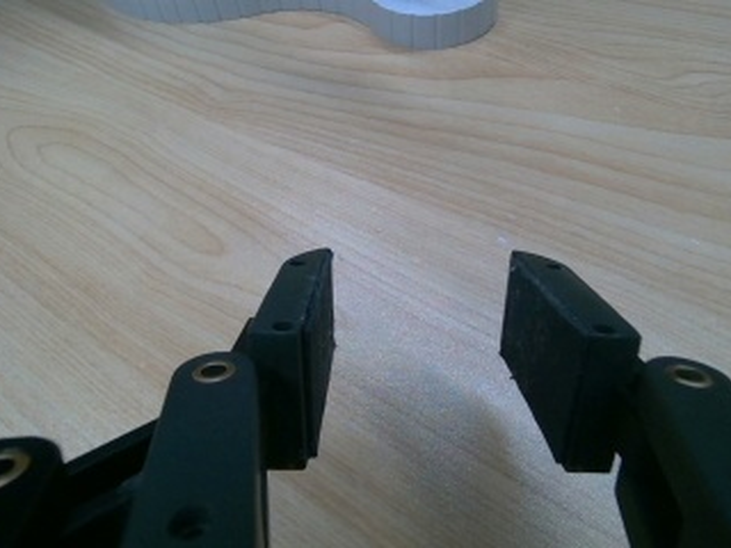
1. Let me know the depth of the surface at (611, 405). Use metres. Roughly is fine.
0.07 m from the camera.
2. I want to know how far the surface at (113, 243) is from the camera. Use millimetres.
About 164 mm from the camera.
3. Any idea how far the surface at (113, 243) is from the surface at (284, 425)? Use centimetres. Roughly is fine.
Best guess: 12 cm.
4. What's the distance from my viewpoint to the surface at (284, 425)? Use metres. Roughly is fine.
It's 0.08 m away.
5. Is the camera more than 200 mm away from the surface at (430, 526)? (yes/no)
no
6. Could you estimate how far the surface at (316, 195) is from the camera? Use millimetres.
It's roughly 168 mm from the lens.
